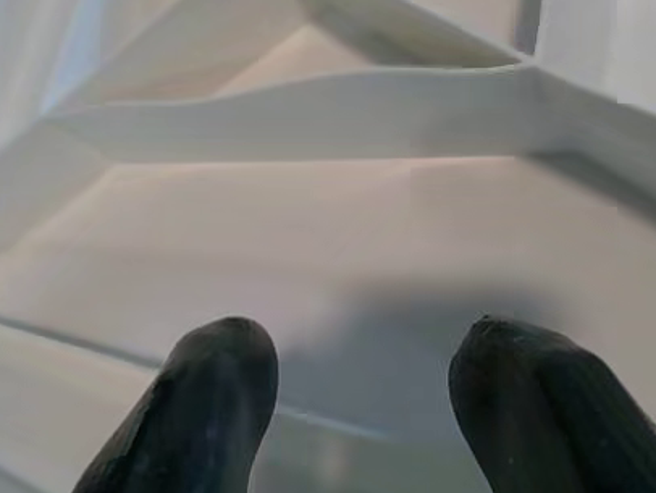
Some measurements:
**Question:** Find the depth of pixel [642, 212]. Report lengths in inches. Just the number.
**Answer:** 5.1

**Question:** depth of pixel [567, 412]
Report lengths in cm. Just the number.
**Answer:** 6.8

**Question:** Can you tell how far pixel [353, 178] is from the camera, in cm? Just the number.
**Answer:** 16.4

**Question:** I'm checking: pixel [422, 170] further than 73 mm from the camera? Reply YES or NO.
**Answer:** YES

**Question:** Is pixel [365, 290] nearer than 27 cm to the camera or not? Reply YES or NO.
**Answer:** YES

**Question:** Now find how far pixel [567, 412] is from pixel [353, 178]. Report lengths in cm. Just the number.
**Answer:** 10.4

